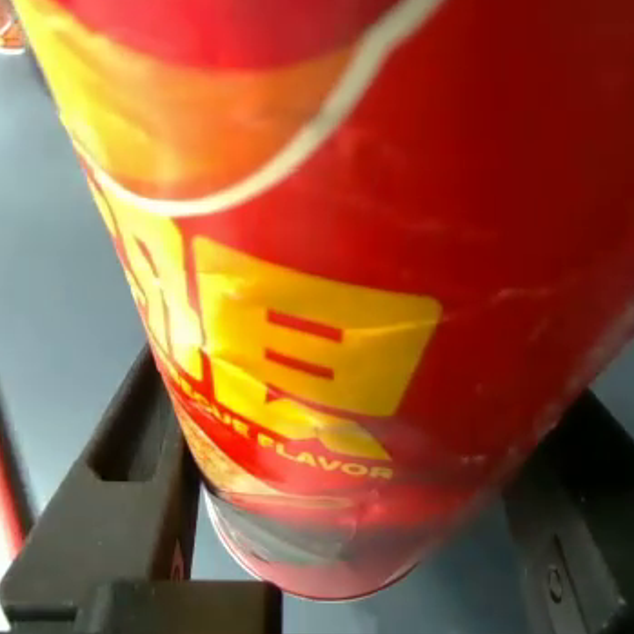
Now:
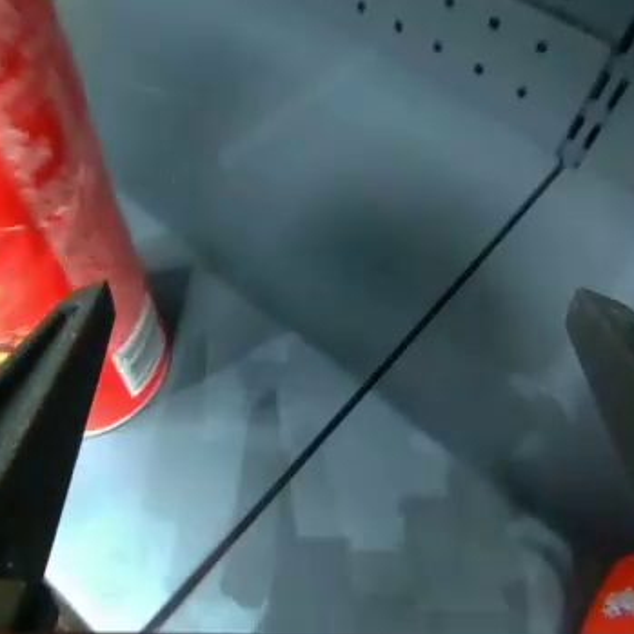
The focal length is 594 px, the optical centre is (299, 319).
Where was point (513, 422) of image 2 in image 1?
out of view
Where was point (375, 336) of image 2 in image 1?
out of view
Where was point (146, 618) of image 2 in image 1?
out of view
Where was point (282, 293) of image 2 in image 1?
[467, 605]
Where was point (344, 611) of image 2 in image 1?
out of view
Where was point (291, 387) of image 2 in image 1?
out of view
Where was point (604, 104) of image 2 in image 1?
out of view
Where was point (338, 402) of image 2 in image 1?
out of view
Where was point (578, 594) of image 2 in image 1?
out of view
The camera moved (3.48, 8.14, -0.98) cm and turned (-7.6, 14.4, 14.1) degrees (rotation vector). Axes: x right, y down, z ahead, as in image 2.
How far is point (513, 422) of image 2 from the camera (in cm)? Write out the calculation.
In image 1: out of view, so can't triangulate
Depth ≈ 24.6 cm
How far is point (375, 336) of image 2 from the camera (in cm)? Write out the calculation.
In image 1: out of view, so can't triangulate
Depth ≈ 26.1 cm
